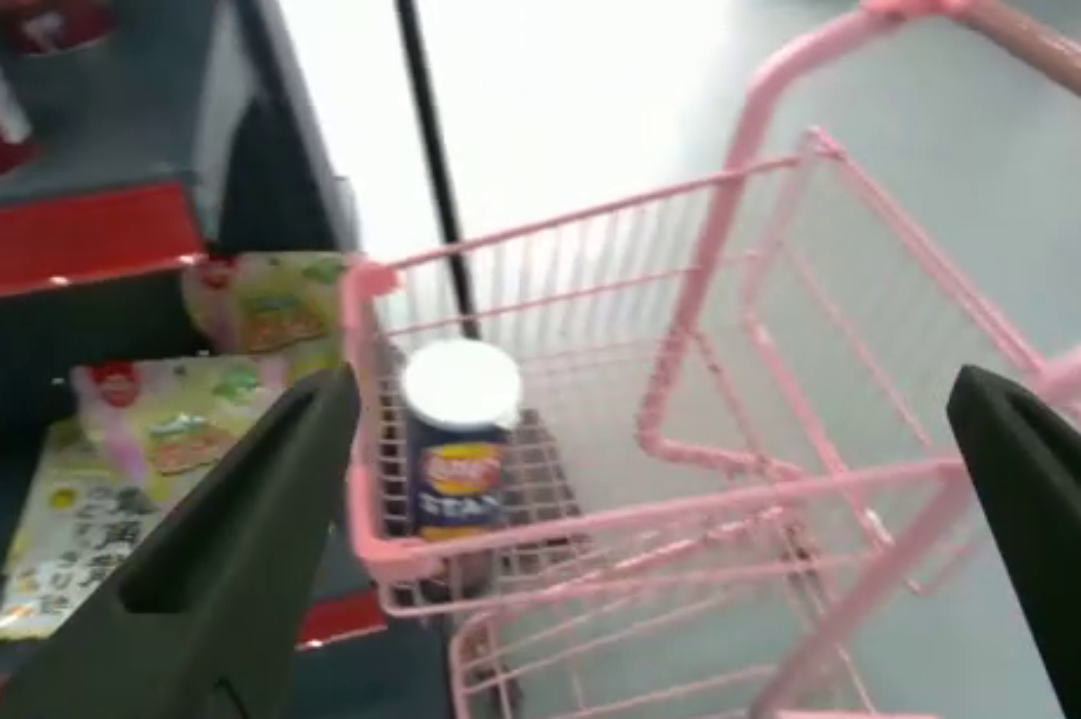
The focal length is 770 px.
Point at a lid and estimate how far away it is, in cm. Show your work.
Position in the image: (461, 377)
Endpoints: (400, 384), (520, 384)
Size in the image = 520 - 400 = 120 px
Actual size ≈ 6.8 cm
Distance from the camera = focal length · actual size / size in the image = 770 · 6.8 / 120 = 43.6 cm
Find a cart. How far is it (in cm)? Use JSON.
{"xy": [607, 689], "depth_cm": 114.0}
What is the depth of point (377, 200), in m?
2.094
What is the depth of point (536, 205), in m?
2.066
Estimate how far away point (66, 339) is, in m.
0.767
